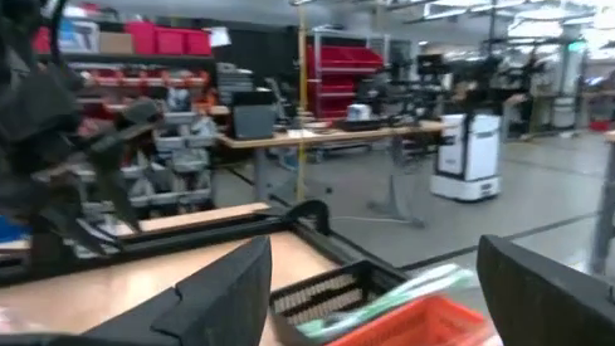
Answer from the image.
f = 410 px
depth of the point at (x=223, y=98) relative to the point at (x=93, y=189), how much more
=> Roughly 2.15 metres
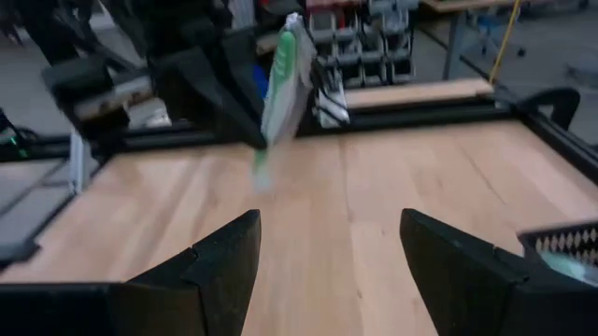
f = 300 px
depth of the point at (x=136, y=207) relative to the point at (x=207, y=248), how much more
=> Roughly 0.36 metres
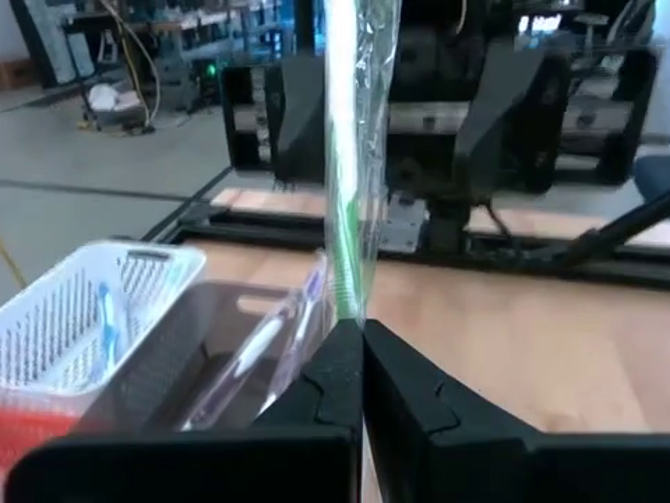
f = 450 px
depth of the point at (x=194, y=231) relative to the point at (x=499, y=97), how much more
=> Roughly 0.48 metres
